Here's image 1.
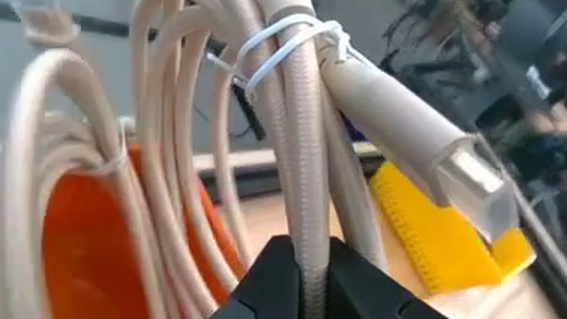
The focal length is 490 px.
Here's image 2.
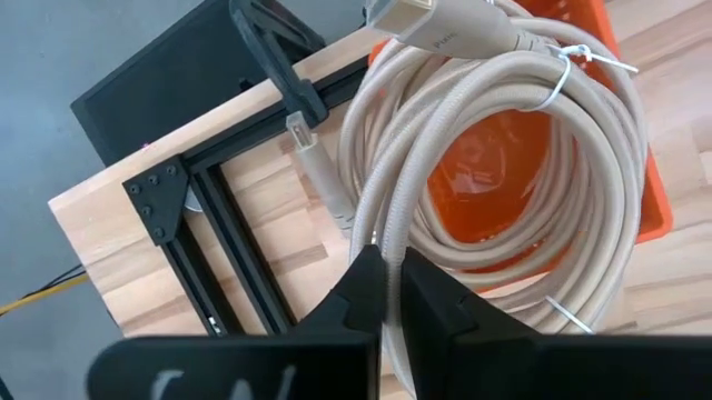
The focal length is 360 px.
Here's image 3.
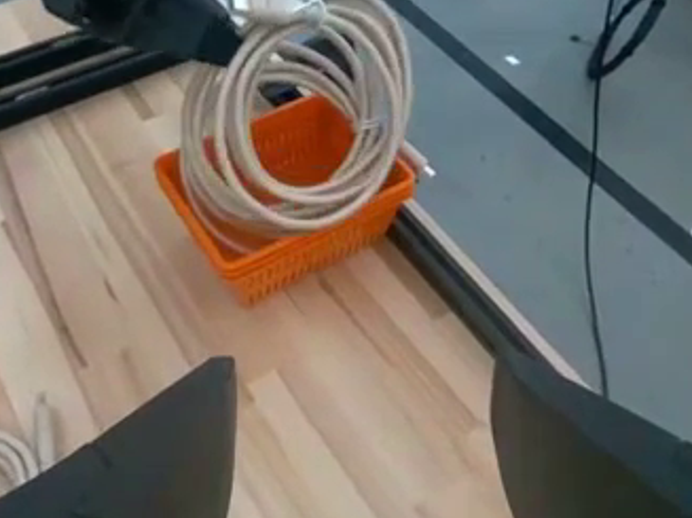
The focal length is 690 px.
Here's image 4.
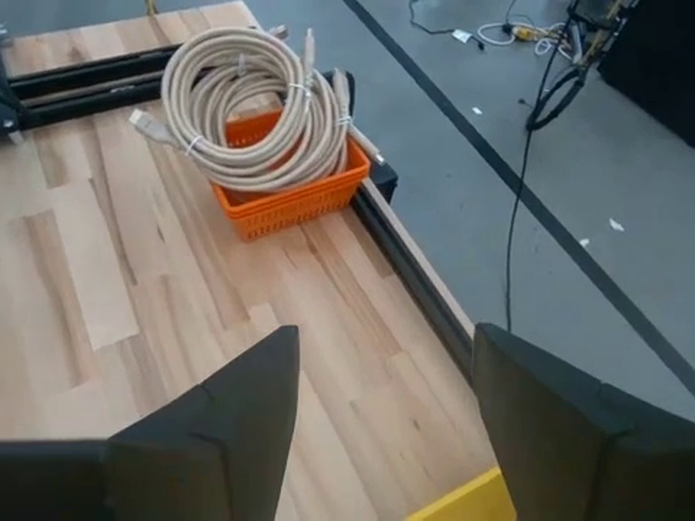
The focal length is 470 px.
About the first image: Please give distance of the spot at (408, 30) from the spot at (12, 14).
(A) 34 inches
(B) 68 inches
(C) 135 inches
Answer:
(B)
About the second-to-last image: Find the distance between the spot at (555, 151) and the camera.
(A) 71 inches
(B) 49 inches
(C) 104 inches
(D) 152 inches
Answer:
(A)
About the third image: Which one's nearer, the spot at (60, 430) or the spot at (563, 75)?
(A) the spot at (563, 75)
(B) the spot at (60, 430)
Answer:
(B)
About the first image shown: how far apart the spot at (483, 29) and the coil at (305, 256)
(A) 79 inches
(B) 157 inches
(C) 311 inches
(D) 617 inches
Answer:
(A)
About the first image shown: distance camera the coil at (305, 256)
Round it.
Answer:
4 inches
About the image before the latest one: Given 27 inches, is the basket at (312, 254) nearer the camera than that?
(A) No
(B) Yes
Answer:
(B)
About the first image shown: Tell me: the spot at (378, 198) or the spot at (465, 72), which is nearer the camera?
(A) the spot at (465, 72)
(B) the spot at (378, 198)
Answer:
(B)
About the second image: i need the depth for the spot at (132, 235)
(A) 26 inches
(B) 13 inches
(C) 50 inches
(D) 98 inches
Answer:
(B)
